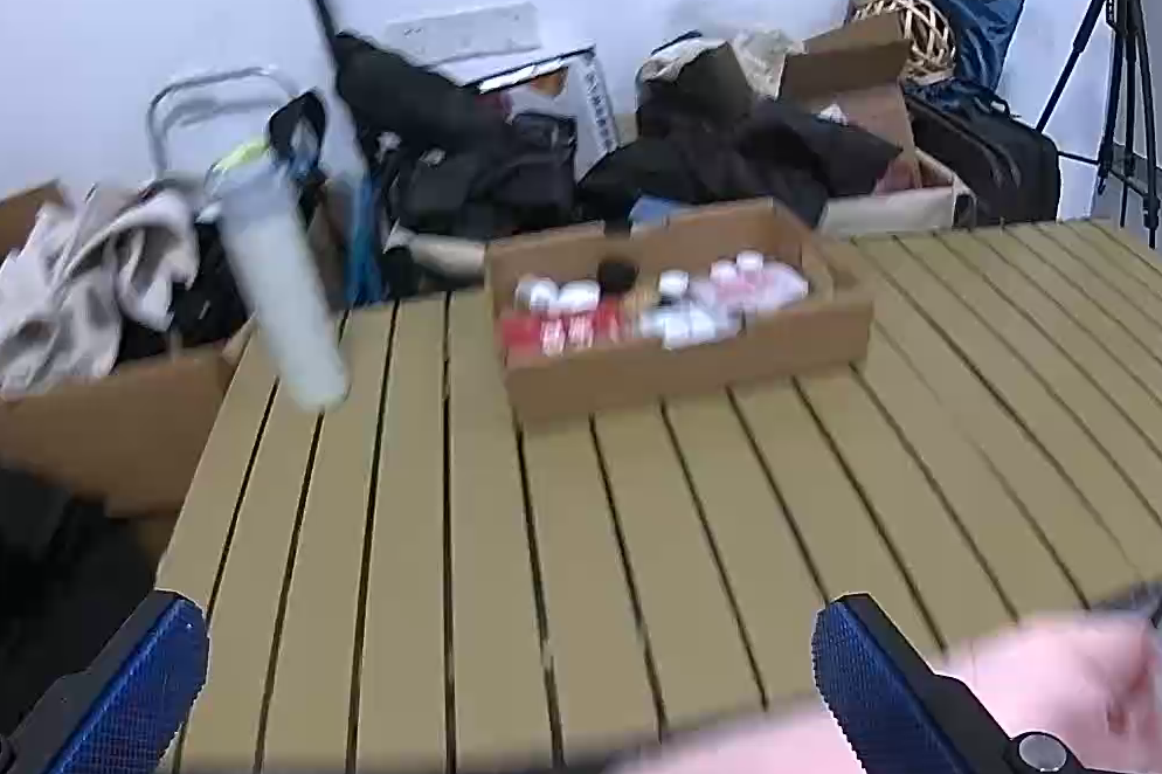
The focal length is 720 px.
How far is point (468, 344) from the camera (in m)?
0.689
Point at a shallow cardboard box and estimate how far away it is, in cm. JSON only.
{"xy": [814, 334], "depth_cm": 54.0}
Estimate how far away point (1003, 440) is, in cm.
46.8
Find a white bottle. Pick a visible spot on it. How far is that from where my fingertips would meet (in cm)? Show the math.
Where the fingertips would meet: pixel (503, 583), depth ~ 13.1 cm
White bottle: pixel (262, 228), depth ~ 53.3 cm
Forward = object depth - fingertip depth = 53.3 - 13.1 = 40.2 cm
Right of the fingertips ~ -19.0 cm
Down from the fingertips ~ -16.5 cm
Straight-line distance = sqrt(forward**2 + right**2 + down**2) = sqrt(40.2**2 + (-19.0)**2 + (-16.5)**2) = 47.4 cm
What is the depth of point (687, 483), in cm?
50.0
